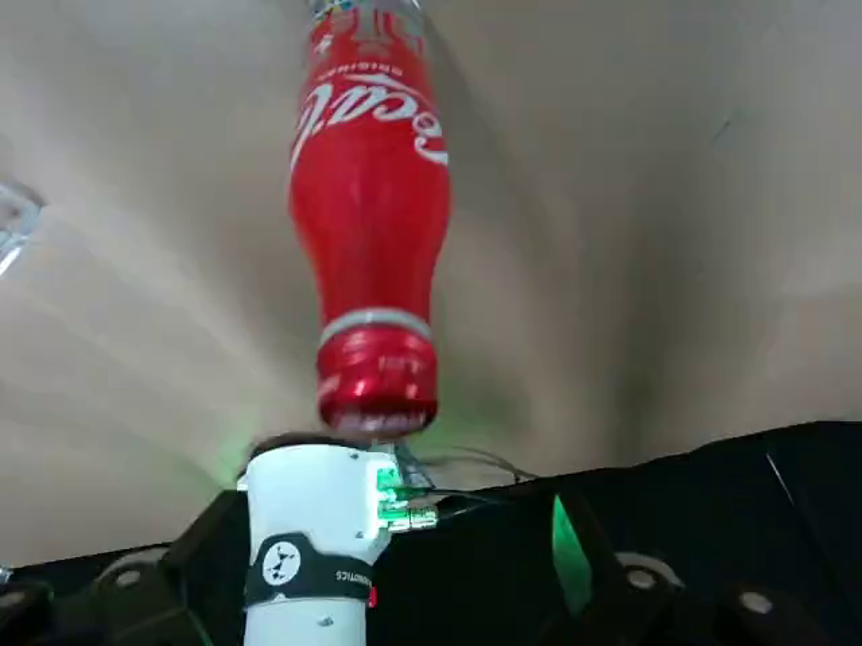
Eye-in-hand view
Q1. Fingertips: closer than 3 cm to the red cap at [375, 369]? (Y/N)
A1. N

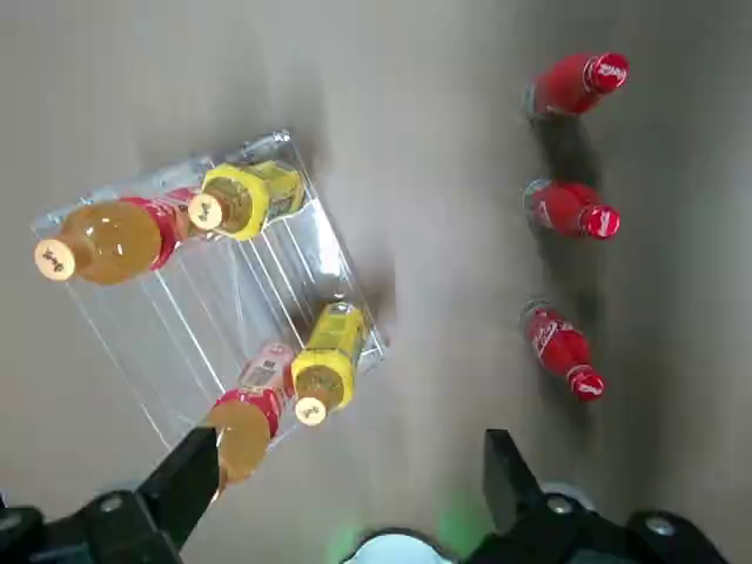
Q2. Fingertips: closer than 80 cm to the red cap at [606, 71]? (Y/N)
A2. Y

